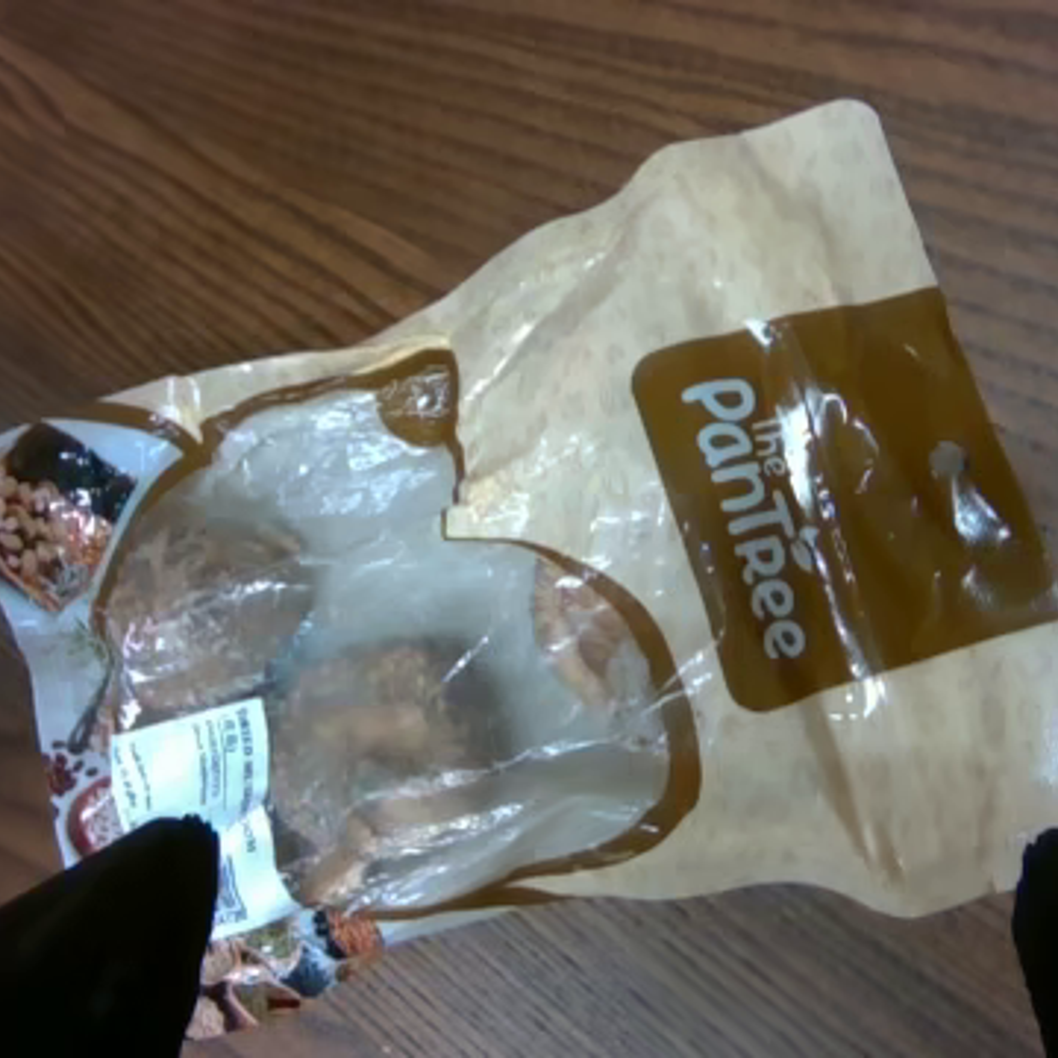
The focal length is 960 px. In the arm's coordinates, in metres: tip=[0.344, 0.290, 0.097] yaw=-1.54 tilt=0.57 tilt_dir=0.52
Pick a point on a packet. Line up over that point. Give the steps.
Packet: at (533, 601)
Going straight down, the gripper lands at: (765, 738)
Gap right in the image ≈ -0.046 m
Gap up in the image ≈ 0.026 m
Image right, in the arm's axes = (cos(yaw), sin(yaw)) = (cos(-1.54), sin(-1.54)) = (0.031, -1.000)
Image up, in the arm's axes = (-sin(yaw), cos(yaw)) = (1.000, 0.031)
Move = gap right × image right + gap up × image up = -0.046 × (0.031, -1.000) + 0.026 × (1.000, 0.031) = (0.025, 0.047) m
Goal = tip + move = (0.344, 0.290) + (0.025, 0.047) = (0.369, 0.337) m
Distance to move = √(0.025² + 0.047²) = 0.053 m
Lined up before moving (within 0.02 m)? 0.053 ≥ 0.02, so no
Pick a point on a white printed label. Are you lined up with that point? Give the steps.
White printed label: at (195, 759)
Going straight down, the gripper lands at: (765, 738)
Gap right in the image ≈ -0.120 m
Gap up in the image ≈ -0.008 m
Image right, in the arm's axes = (cos(yaw), sin(yaw)) = (cos(-1.54), sin(-1.54)) = (0.031, -1.000)
Image up, in the arm's axes = (-sin(yaw), cos(yaw)) = (1.000, 0.031)
Move = gap right × image right + gap up × image up = -0.120 × (0.031, -1.000) + (-0.008) × (1.000, 0.031) = (-0.012, 0.120) m
Goal = tip + move = (0.344, 0.290) + (-0.012, 0.120) = (0.332, 0.410) m
Distance to move = √((-0.012)² + 0.120²) = 0.121 m
Lined up (within 0.02 m)? 0.121 ≥ 0.02, so no
